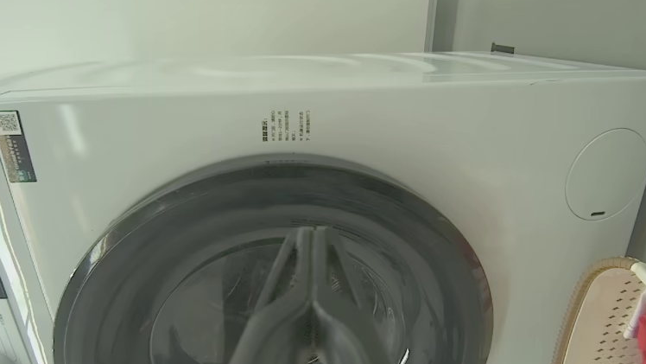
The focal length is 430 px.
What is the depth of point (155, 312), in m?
0.47
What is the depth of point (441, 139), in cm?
43.3
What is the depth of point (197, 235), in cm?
42.5
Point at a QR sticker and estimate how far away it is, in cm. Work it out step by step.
Position in the image: (14, 144)
Endpoints: (3, 110), (23, 181)
Apparent size = √((23 − 3)² + (181 − 110)²) = 74 px
Real size ≈ 6.5 cm
Depth = focal length × real size / apparent size = 430 × 6.5 / 74 = 37.8 cm
